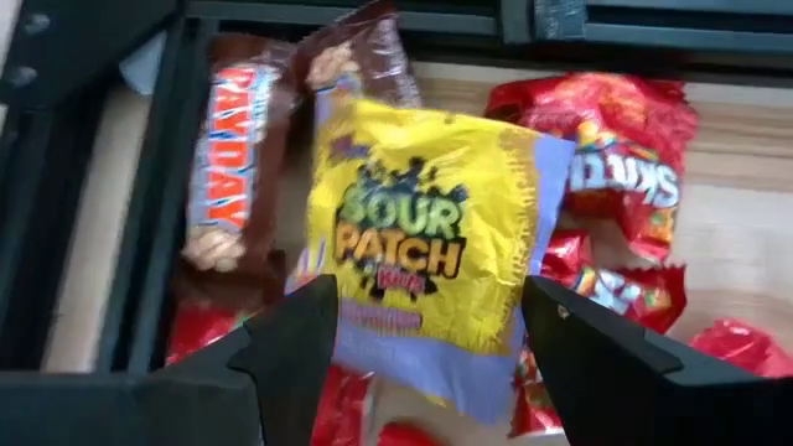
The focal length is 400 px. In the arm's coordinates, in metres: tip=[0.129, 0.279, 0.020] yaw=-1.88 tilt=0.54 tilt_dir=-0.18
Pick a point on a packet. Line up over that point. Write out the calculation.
Packet: pixel (436, 196)
Where the gripper would land: (436, 296)
Offset right in the image ~ 0.000 m
Offset up in the image ~ 0.025 m
Image right, in the arm's axes = (cos(yaw), sin(yaw)) = (cos(-1.88), sin(-1.88)) = (-0.304, -0.953)
Image up, in the arm's axes = (-sin(yaw), cos(yaw)) = (0.953, -0.304)
Move = offset right * image right + offset up * image up = 0.000 * (-0.304, -0.953) + 0.025 * (0.953, -0.304) = (0.024, -0.008) m
Goal = tip + move = (0.129, 0.279) + (0.024, -0.008) = (0.153, 0.271) m
Length of the move = sqrt(0.024**2 + (-0.008)**2) = 0.025 m
Already lined up (within 0.02 m)? 0.025 >= 0.02, so no
